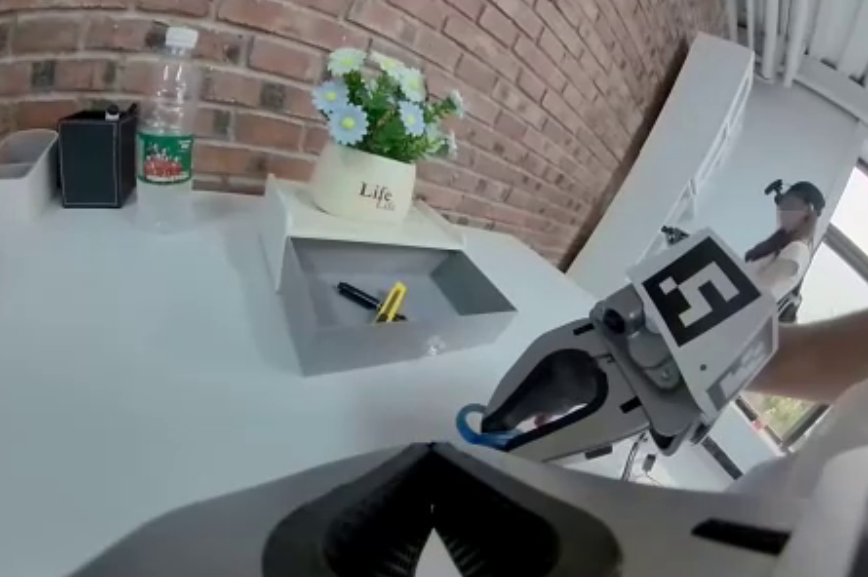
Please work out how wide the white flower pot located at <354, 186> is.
7.1 cm, roughly.
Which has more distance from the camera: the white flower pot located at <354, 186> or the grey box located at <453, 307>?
The grey box, I'd say.
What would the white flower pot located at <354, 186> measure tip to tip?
Around 11.6 cm long.
